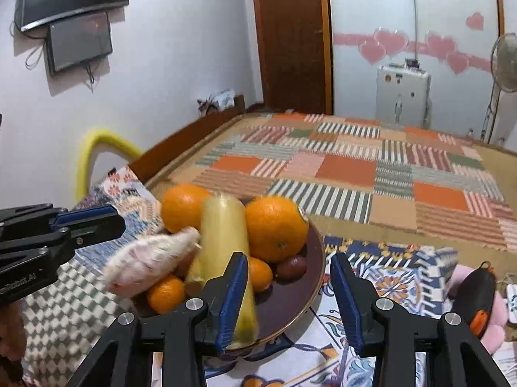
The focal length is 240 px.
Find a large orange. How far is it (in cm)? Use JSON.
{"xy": [278, 225], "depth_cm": 19.0}
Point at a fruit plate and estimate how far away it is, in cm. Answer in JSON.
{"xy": [284, 301], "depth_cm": 18.0}
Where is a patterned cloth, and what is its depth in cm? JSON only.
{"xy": [413, 179], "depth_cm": 67.0}
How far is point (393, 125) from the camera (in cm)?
107.4
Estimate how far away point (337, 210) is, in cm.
58.3
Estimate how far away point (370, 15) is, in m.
1.330
